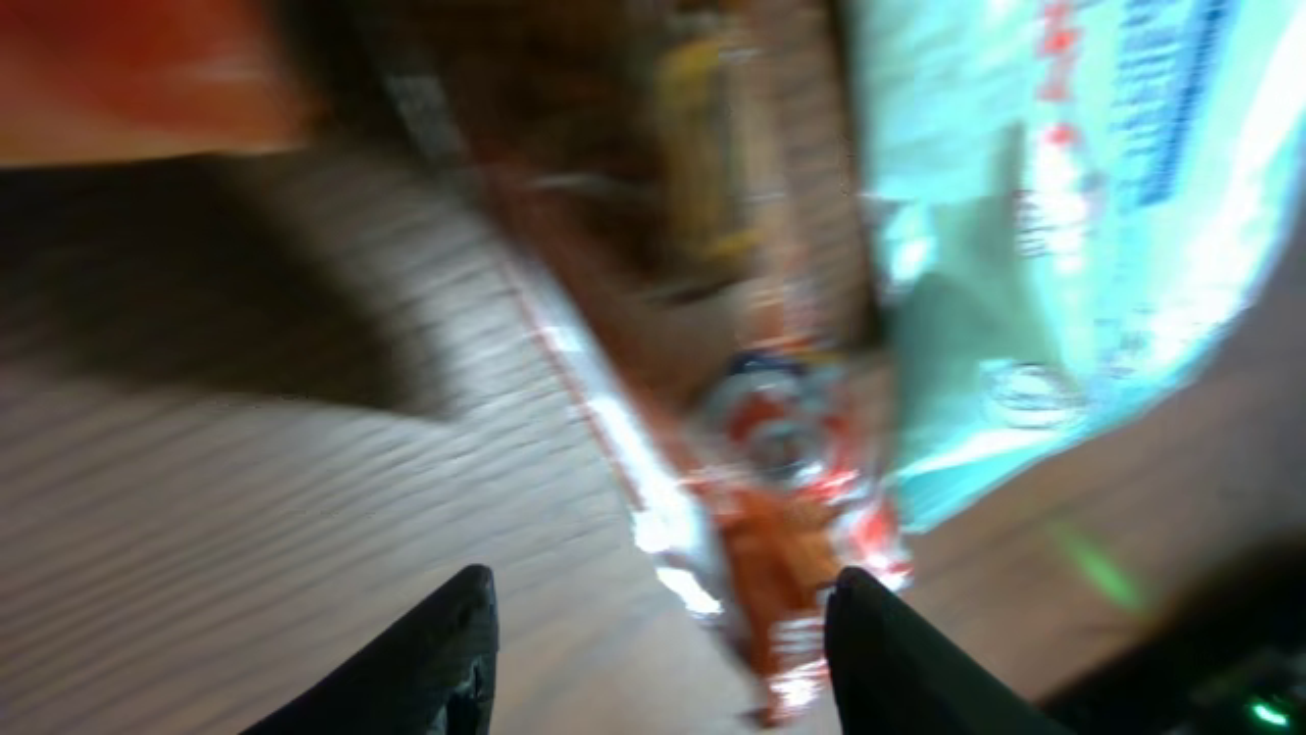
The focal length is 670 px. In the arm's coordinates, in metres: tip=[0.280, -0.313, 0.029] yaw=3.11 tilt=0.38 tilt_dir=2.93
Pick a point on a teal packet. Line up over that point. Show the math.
Teal packet: pixel (1082, 125)
Where the gripper would land: (582, 456)
Gap right in the picture ≈ 0.066 m
Gap up in the picture ≈ 0.061 m
Picture right, in the arm's axes = (cos(yaw), sin(yaw)) = (cos(3.11), sin(3.11)) = (-1.000, 0.032)
Picture up, in the arm's axes = (-sin(yaw), cos(yaw)) = (-0.032, -1.000)
Move = gap right * picture right + gap up * picture up = 0.066 * (-1.000, 0.032) + 0.061 * (-0.032, -1.000) = (-0.068, -0.059) m
New position = tip + move = (0.280, -0.313) + (-0.068, -0.059) = (0.212, -0.372) m
Distance to move = sqrt((-0.068)^2 + (-0.059)^2) = 0.090 m
Lined up already (within 0.02 m)? 0.090 >= 0.02, so no
